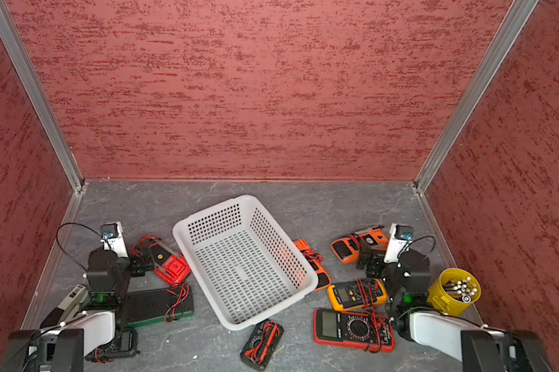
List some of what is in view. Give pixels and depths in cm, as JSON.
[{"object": "green multimeter face down", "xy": [144, 306], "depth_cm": 91.5}, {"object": "small black multimeter", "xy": [128, 343], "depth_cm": 84.4}, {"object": "black multimeter with red leads", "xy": [256, 353], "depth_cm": 82.2}]
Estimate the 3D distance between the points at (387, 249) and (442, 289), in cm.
18.3
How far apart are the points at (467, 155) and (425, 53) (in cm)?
33.1
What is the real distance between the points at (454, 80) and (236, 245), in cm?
75.5
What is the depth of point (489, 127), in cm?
95.5
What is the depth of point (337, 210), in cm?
116.3
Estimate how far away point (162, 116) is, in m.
1.067
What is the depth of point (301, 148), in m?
1.168
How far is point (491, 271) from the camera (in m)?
0.946
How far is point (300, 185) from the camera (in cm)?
123.0
